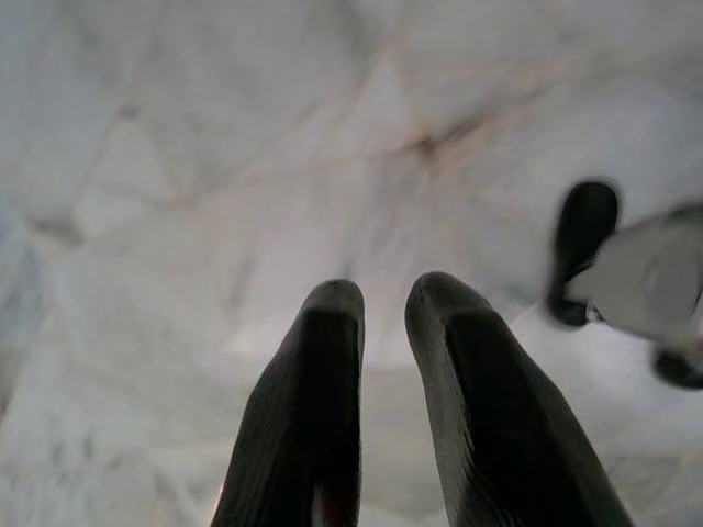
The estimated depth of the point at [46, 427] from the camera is 34.8 in.
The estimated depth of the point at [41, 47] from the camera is 32.3 in.
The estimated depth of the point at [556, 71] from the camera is 22.5 in.
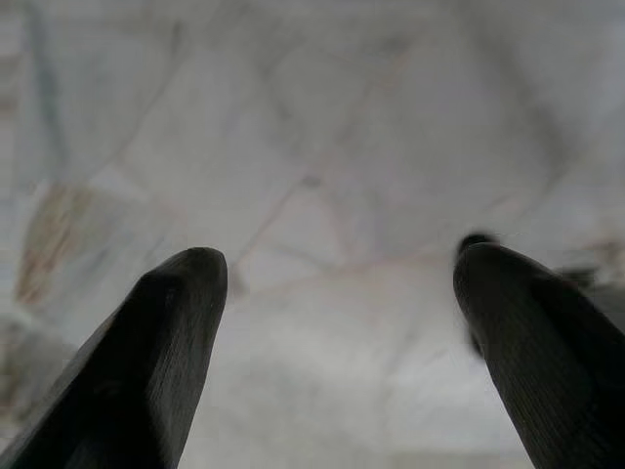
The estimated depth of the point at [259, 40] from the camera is 30.9 in.
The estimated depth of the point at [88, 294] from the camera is 32.6 in.
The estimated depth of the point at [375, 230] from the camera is 25.9 in.
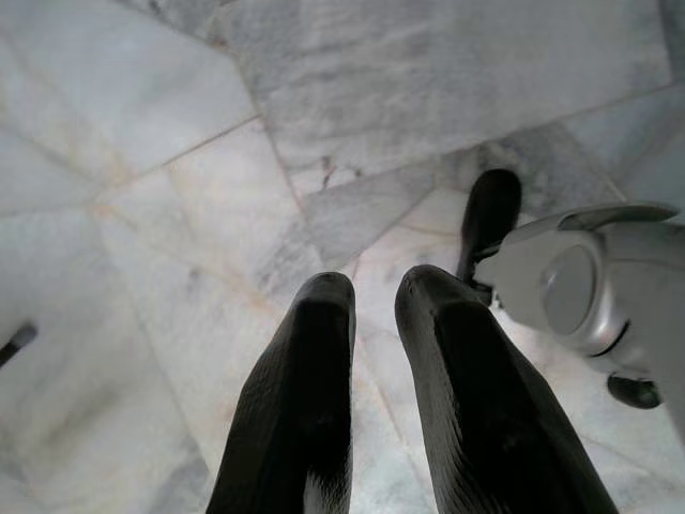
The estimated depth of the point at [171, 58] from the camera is 25.8 in.
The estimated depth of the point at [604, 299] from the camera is 9.3 in.
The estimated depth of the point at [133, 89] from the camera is 26.5 in.
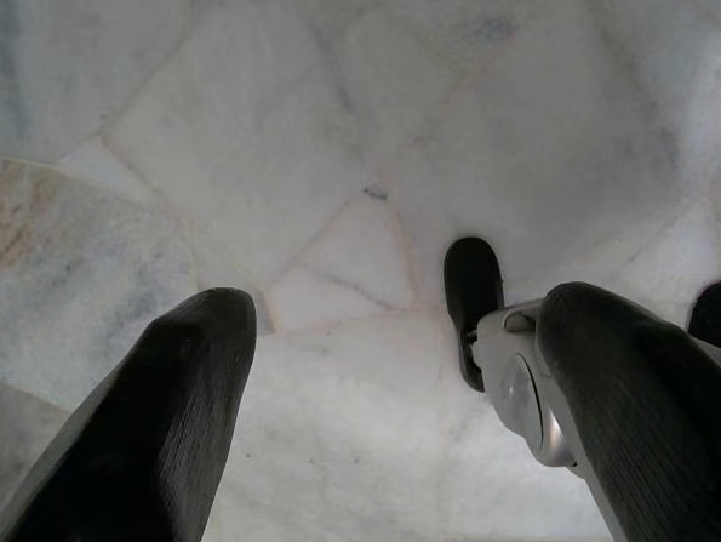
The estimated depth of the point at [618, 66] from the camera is 24.2 in.
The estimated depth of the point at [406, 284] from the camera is 25.9 in.
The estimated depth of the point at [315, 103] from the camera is 25.9 in.
